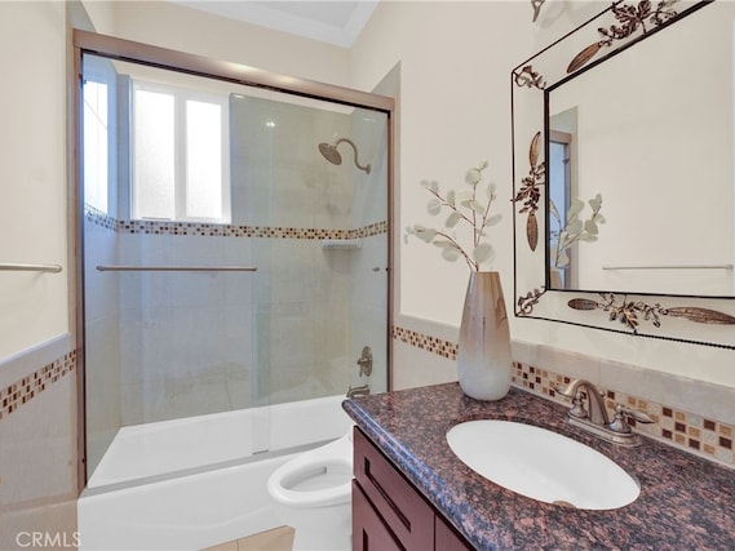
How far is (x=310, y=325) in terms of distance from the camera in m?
2.38

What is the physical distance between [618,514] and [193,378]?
2.27 m

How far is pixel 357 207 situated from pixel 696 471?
199cm

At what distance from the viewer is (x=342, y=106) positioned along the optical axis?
209cm

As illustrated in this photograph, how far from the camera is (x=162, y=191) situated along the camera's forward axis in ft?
7.33

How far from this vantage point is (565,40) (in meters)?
0.97

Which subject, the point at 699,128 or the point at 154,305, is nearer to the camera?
the point at 699,128

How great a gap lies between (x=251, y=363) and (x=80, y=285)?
1.03m

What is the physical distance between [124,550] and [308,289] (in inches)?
58.6

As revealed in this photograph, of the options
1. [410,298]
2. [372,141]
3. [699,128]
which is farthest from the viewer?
[372,141]

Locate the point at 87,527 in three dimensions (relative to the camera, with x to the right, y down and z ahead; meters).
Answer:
(-1.09, 0.98, 1.40)

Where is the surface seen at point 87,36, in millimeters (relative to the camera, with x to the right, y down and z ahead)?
(-1151, -981, 1470)

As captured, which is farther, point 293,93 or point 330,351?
point 330,351

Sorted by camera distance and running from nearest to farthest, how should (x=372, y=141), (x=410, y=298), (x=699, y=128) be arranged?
(x=699, y=128) → (x=410, y=298) → (x=372, y=141)

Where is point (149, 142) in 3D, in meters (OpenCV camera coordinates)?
(-1.34, -0.82, 2.19)

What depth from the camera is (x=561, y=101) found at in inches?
38.9

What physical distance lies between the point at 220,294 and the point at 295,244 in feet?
1.89

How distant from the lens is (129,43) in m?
1.55

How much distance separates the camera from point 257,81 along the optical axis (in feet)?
6.08

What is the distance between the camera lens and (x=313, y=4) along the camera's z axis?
7.34 feet

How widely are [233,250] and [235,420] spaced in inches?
41.1

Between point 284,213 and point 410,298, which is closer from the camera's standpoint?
point 410,298

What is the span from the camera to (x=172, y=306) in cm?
222
